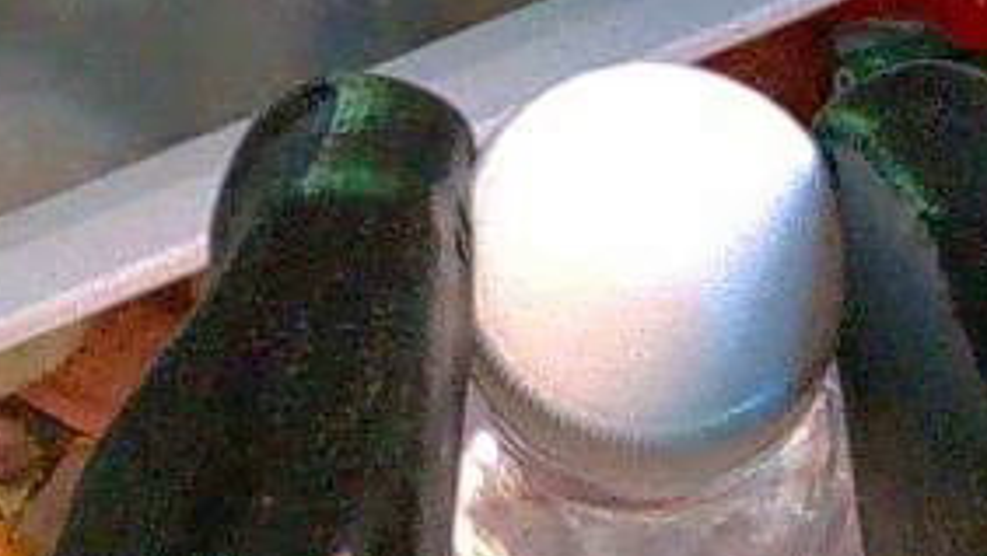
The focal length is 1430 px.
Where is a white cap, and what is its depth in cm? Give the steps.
Pixel: (656, 250)
Edge pixels: (650, 64), (666, 493)
Span in pixels = √((666 − 650)² + (493 − 64)²) = 429 px
Real span ≈ 2.9 cm
Depth = focal length × real span / span in pixels = 1430 × 2.9 / 429 = 9.7 cm
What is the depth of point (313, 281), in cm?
7.2
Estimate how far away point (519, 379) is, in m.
0.09
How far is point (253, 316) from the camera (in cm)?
6.9
